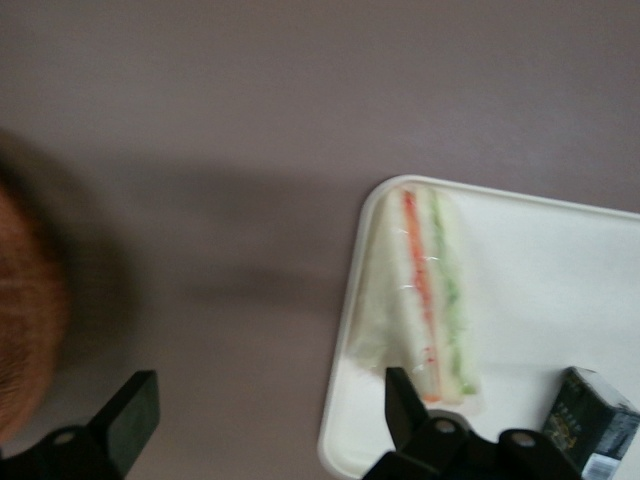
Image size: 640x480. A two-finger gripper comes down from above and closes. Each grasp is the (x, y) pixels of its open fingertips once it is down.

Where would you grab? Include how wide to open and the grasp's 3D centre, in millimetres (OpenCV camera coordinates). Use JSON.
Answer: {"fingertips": [[385, 370], [493, 357]], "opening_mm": 71, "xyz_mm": [77, 79, 257]}

